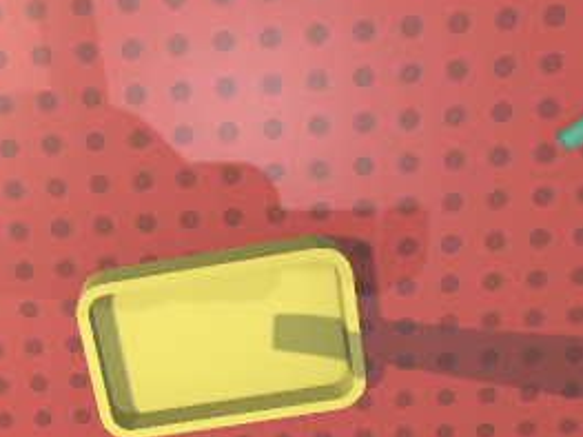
Query: Determine whether the surface at 18,236 is positioned at a distance of less than 60 cm from the camera. Answer yes or no.
Result: Yes.
Query: Estimate how far from the lens the tray located at 222,338 is. Report lengths in centimetres. Number only.
Result: 25.5
Query: What depth would a depth sensor at the camera report for the surface at 87,169? Report lengths in centimetres. Number only.
Result: 23.2
Query: What depth would a depth sensor at the camera report for the surface at 519,402? Report lengths in centimetres. Number only.
Result: 28.4
Query: How far is the surface at 85,311 from where the picture was taken? Report lengths in centimetres. Number only.
Result: 23.3
